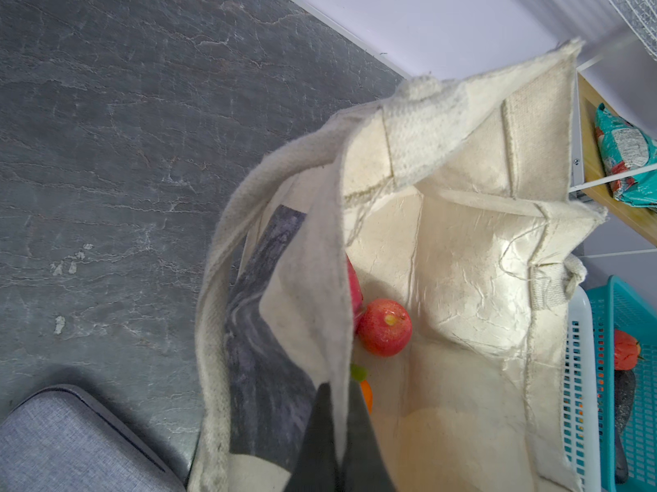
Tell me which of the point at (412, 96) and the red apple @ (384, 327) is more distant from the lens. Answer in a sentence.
Measured from the camera, the farther of the point at (412, 96) and the red apple @ (384, 327) is the red apple @ (384, 327).
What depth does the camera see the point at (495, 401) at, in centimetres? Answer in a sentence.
Measured from the camera, the point at (495, 401) is 27.9 cm away.
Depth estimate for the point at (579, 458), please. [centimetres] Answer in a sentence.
From the lens, the point at (579, 458) is about 40.4 cm away.
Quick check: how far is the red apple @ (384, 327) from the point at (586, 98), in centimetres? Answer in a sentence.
The distance separating the red apple @ (384, 327) and the point at (586, 98) is roughly 48.8 cm.
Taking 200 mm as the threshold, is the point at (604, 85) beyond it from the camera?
Yes
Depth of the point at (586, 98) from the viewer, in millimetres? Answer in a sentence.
The depth of the point at (586, 98) is 436 mm.
